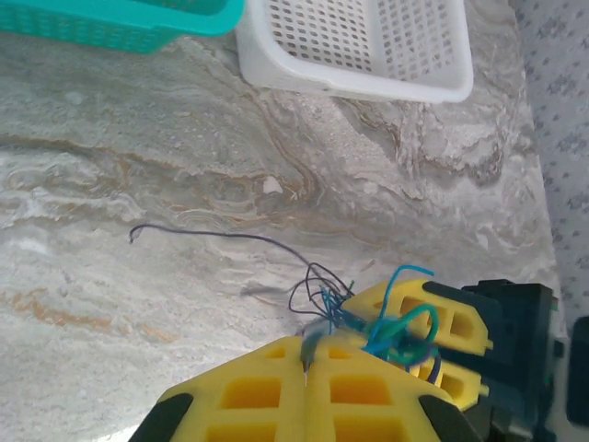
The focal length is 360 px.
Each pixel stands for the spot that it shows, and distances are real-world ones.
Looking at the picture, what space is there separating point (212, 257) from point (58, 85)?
0.177 m

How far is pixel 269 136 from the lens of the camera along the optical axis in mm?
363

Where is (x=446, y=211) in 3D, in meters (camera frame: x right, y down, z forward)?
(0.207, -0.014, 0.504)

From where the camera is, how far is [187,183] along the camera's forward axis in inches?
12.35

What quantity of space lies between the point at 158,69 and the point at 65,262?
0.579 feet

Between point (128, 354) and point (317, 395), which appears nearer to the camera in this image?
point (317, 395)

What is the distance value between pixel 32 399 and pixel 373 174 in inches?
14.77

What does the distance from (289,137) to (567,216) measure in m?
0.633

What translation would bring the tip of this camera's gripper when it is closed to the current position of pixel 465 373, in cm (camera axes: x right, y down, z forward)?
(7.0, 3.0, 6.1)

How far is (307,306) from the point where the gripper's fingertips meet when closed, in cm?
27.7

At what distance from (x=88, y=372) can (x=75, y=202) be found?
125 mm

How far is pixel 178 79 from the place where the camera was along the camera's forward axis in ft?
1.048

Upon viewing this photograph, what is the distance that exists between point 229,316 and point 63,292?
0.130 metres

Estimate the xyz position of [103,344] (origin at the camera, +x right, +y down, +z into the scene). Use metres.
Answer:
(-0.145, 0.092, 0.266)

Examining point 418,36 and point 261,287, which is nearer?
point 261,287

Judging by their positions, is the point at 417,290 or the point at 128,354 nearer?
the point at 417,290

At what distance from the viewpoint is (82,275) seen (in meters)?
0.264

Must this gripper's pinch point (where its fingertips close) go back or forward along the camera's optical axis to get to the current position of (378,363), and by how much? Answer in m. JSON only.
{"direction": "back", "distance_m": 0.018}

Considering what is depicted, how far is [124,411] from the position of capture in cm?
26.8

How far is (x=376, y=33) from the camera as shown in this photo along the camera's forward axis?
448mm

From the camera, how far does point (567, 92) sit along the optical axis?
27.11 inches

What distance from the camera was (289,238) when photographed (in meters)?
0.363

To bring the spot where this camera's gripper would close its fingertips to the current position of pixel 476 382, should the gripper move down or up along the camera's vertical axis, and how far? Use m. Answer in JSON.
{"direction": "down", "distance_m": 0.034}

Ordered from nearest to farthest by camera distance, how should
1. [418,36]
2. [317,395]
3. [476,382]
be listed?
[317,395] < [476,382] < [418,36]

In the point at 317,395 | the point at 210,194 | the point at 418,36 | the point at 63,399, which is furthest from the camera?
the point at 418,36

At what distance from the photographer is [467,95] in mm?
376

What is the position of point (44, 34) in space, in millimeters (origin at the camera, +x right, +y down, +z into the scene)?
(-182, -134, 256)
